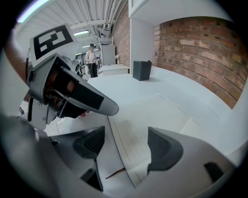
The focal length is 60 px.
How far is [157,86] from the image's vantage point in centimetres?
29.4

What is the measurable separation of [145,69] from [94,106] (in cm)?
36.4

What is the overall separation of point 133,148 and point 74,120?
165 millimetres

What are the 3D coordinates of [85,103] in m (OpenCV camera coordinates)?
(-0.050, 0.005, 0.066)

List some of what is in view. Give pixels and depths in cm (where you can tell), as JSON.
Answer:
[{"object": "notebook", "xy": [155, 116], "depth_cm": 14.0}, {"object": "red ribbon bookmark", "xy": [115, 173]}, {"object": "person", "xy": [92, 60]}]

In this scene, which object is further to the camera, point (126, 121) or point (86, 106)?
point (126, 121)

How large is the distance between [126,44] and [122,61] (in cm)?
56.1

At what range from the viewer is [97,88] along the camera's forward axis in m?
0.285

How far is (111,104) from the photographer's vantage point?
0.299 ft

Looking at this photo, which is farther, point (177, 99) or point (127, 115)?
point (177, 99)

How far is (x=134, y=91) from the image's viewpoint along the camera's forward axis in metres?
0.251

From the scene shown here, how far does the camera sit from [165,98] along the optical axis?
8.06 inches

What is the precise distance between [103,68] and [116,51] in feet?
5.082

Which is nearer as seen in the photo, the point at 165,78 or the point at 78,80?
the point at 78,80

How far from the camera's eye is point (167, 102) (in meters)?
0.185

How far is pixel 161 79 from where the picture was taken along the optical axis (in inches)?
15.93

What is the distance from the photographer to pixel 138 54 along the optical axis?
0.433 metres

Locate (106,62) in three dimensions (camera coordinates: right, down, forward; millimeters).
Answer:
(-777, -1527, 2153)
